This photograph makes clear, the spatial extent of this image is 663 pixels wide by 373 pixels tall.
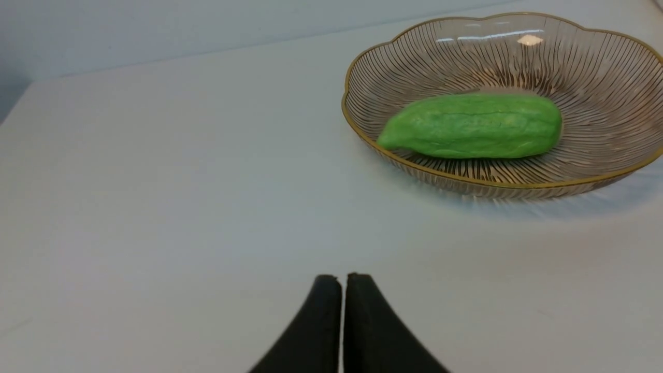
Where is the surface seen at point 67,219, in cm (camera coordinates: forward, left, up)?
(35.9, 20.4, -2.1)

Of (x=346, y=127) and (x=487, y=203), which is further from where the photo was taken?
(x=346, y=127)

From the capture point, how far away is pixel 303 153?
15.53 inches

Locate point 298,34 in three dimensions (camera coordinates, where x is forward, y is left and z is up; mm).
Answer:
(563, 42, 189)

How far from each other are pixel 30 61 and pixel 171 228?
349 mm

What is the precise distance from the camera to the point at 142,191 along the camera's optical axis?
14.79 inches

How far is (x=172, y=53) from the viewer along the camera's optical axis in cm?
55.6

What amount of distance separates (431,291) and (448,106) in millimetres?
130

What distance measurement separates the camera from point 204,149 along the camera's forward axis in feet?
1.35

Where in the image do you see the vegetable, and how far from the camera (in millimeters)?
(474,126), 315 millimeters

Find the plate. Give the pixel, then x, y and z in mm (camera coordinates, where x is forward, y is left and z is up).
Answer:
(595, 62), at (393, -219, 109)

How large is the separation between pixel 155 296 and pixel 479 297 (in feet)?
0.65

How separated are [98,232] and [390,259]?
0.21 meters

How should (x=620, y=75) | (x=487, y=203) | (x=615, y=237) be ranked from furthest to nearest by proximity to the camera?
(x=620, y=75), (x=487, y=203), (x=615, y=237)

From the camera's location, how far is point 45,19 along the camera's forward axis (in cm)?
50.8

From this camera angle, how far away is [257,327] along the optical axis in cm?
27.1

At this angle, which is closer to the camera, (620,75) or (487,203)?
(487,203)

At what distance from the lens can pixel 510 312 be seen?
26.3cm

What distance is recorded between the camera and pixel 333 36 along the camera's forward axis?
564 mm
